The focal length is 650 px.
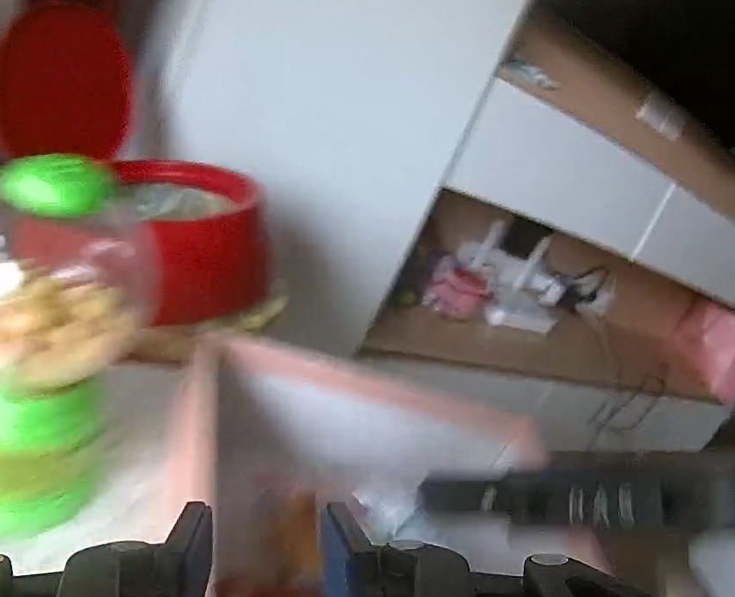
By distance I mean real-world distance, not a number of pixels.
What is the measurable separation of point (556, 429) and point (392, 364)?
591 millimetres

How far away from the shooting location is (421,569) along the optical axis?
94 millimetres

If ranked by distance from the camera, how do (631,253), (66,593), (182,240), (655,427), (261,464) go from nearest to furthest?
(66,593) → (261,464) → (182,240) → (631,253) → (655,427)

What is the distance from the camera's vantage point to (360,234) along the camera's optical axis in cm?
97.5

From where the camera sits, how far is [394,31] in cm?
81.8

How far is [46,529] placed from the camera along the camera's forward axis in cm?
23.4

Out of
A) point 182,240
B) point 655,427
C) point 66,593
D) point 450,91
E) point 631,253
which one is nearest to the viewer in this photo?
point 66,593

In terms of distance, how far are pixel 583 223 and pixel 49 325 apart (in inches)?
44.63

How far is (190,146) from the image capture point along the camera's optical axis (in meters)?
0.794

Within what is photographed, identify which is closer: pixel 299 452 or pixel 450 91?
pixel 299 452

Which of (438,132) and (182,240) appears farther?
(438,132)

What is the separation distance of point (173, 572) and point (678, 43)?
141.5 cm

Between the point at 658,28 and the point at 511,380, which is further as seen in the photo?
the point at 511,380

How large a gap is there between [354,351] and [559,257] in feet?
2.634

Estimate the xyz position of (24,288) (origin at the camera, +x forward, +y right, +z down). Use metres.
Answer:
(0.196, -0.113, -0.005)

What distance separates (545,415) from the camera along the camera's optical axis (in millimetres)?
1509

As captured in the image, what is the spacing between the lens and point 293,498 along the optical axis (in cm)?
31.5

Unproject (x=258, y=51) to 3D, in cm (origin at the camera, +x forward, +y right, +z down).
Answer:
(76.4, -12.6, -30.8)

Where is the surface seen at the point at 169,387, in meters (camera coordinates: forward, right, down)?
(0.353, -0.111, 0.049)

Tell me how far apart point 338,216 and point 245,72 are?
25.9 centimetres

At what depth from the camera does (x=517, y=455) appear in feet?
1.171

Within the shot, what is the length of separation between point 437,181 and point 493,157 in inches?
4.44

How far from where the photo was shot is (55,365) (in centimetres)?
20.8
